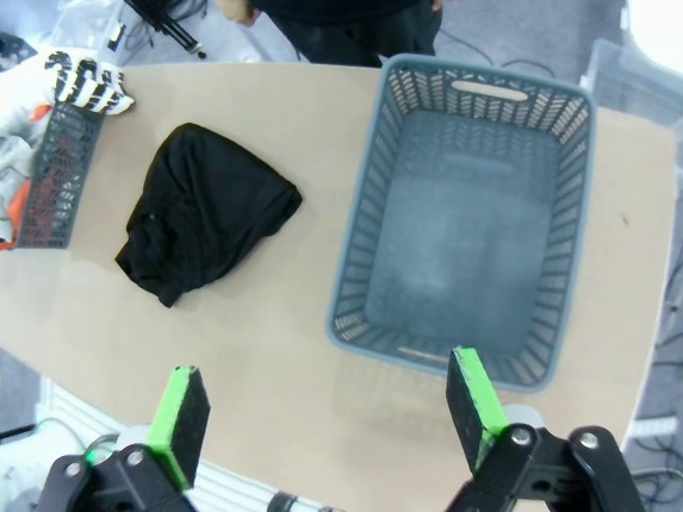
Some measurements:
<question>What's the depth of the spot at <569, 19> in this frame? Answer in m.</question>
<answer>Maybe 1.292 meters.</answer>
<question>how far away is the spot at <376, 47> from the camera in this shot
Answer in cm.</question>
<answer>Estimated at 77.9 centimeters.</answer>
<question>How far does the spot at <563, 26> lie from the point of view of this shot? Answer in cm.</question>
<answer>That's 129.9 centimeters.</answer>
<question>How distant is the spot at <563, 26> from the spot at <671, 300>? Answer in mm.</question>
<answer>It comes to 1055 millimeters.</answer>
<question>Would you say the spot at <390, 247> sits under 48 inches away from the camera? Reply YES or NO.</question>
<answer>YES</answer>
